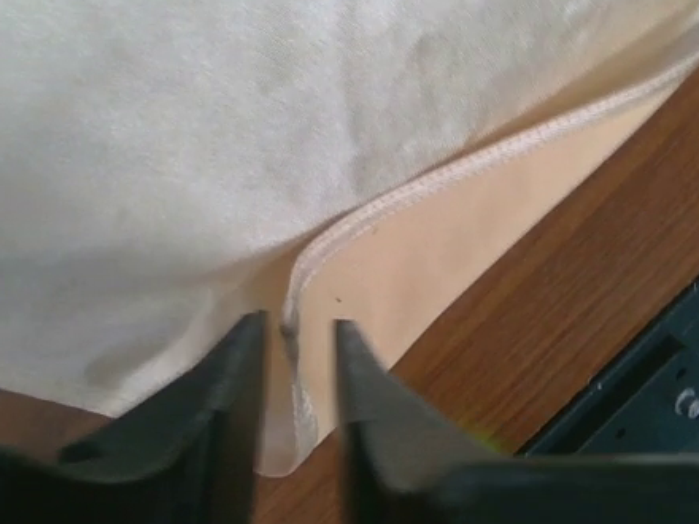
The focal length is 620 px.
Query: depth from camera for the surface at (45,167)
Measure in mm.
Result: About 145 mm
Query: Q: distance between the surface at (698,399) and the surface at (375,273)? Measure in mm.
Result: About 218 mm
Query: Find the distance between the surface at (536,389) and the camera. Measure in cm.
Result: About 26.9 cm
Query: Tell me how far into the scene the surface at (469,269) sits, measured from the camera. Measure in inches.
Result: About 8.7 in
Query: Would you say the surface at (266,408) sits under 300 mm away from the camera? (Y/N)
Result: Y
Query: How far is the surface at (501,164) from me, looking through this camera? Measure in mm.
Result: About 207 mm
